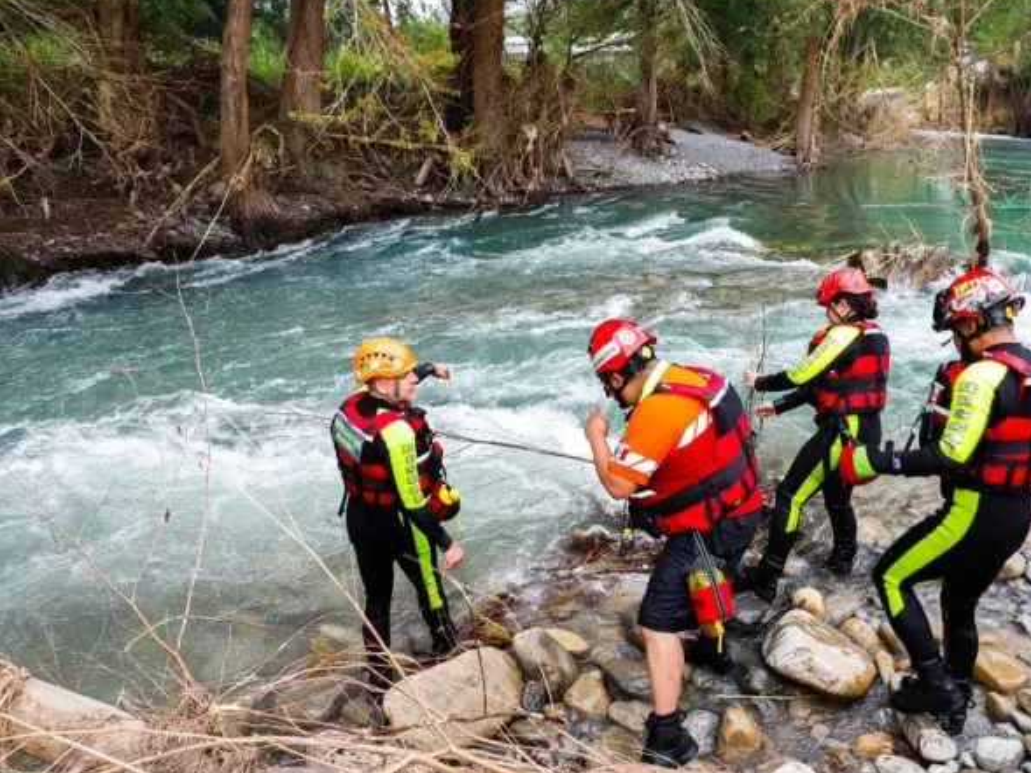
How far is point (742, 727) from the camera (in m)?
3.60
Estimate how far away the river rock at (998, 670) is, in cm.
382.1
